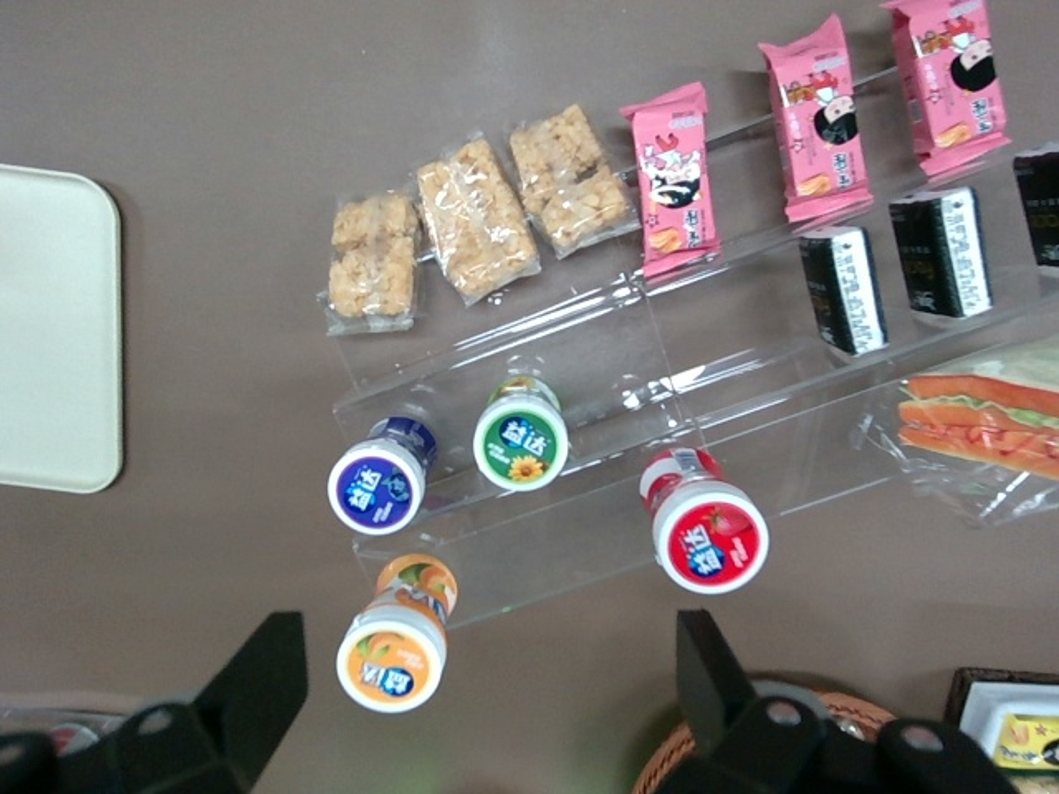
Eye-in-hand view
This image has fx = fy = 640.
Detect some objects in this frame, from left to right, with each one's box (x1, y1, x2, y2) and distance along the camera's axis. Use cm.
white plastic tray: [0, 165, 122, 493]; 53.4 cm
packaged sandwich: [319, 192, 420, 336]; 47.4 cm
clear plastic display rack: [334, 69, 1059, 627]; 52.8 cm
orange lidded bottle: [336, 554, 458, 713]; 32.7 cm
packaged sandwich: [417, 137, 541, 304]; 47.0 cm
packaged sandwich: [510, 104, 639, 260]; 45.8 cm
pink snack packet: [621, 83, 720, 278]; 43.0 cm
pink snack packet: [760, 15, 872, 222]; 42.2 cm
pink snack packet: [882, 0, 1009, 175]; 41.7 cm
packaged sandwich: [897, 337, 1059, 480]; 32.4 cm

